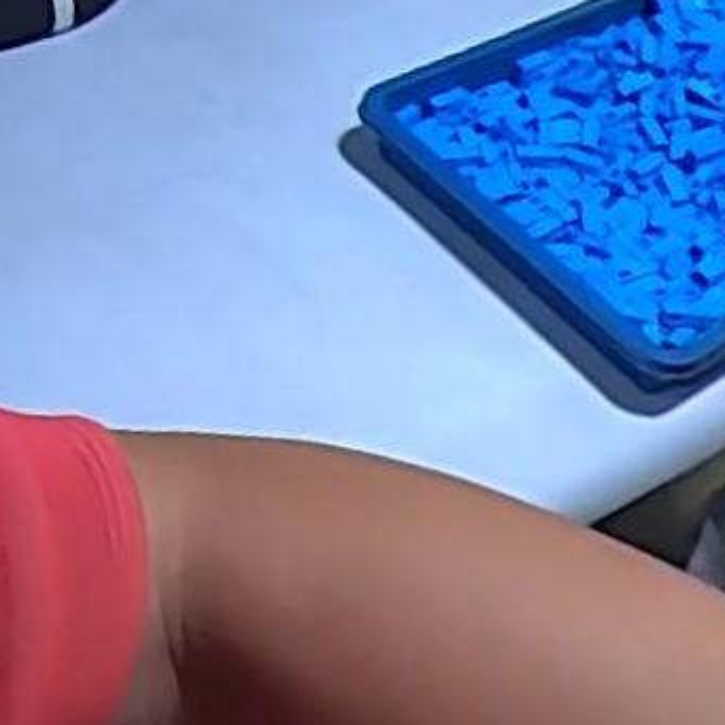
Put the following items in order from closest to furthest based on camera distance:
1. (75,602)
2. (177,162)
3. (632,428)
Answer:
1. (75,602)
2. (632,428)
3. (177,162)

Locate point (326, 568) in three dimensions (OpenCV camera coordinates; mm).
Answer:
(-9, 48, 338)

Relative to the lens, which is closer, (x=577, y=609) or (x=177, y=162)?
(x=577, y=609)

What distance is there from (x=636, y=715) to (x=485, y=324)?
0.41 metres

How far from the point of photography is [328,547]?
344 mm

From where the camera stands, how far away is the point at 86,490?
13.11 inches

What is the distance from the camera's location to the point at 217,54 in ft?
2.73

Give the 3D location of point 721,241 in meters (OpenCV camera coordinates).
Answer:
(0.187, -0.064, 0.744)

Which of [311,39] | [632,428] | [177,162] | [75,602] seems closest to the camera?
[75,602]

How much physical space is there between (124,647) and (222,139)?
1.587 ft

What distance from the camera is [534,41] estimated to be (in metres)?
0.81

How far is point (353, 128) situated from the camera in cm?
78.3

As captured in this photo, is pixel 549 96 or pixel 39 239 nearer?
pixel 39 239

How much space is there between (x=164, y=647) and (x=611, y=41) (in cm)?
57.7

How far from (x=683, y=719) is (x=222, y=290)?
1.491ft

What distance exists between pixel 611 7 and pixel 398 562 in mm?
582

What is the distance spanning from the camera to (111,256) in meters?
0.72

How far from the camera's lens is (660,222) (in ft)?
2.48

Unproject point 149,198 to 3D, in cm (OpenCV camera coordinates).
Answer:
(-11.3, -8.7, 74.2)

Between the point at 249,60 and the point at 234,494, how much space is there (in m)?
0.52

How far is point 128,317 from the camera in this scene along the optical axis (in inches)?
27.99

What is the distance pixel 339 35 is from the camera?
2.800 ft

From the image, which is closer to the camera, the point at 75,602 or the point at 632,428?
the point at 75,602
